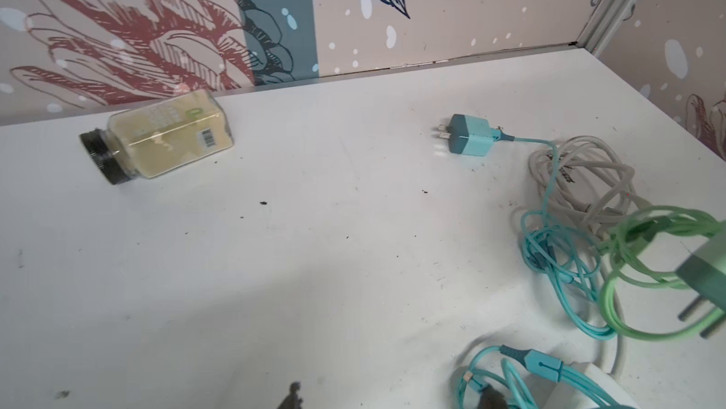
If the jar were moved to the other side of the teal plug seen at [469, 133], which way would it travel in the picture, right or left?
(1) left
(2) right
(2) right
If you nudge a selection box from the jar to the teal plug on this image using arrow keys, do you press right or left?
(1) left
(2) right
(2) right
